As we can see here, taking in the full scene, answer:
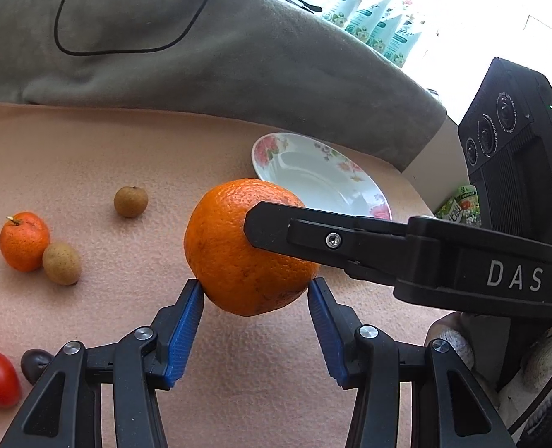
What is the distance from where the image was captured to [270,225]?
0.309ft

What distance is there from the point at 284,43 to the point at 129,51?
172mm

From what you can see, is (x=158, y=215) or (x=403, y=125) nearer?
(x=158, y=215)

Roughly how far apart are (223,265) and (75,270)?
0.329 ft

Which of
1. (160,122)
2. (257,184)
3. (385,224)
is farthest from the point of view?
(160,122)

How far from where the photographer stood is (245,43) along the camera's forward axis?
22.6 cm

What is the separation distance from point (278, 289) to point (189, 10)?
0.917ft

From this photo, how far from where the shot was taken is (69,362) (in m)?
0.050

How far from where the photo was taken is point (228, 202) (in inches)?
4.41

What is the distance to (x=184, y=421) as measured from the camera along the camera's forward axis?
0.101 metres

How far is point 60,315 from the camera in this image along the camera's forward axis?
10.5 cm

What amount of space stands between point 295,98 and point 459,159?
0.555 meters

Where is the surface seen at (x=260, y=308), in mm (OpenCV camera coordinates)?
(-7, 39, 112)

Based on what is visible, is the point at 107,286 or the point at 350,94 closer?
the point at 107,286

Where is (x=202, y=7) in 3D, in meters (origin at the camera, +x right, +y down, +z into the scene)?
(-0.070, -0.225, 0.184)

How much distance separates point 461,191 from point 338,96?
632 millimetres

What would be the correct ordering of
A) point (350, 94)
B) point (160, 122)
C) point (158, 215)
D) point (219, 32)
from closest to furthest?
point (158, 215) < point (219, 32) < point (160, 122) < point (350, 94)

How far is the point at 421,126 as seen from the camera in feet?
1.377

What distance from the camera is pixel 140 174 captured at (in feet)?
0.681

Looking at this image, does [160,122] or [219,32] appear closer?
[219,32]

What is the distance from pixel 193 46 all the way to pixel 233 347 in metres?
0.284

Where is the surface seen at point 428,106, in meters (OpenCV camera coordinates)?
(0.296, -0.221, 0.384)

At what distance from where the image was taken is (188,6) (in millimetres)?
181
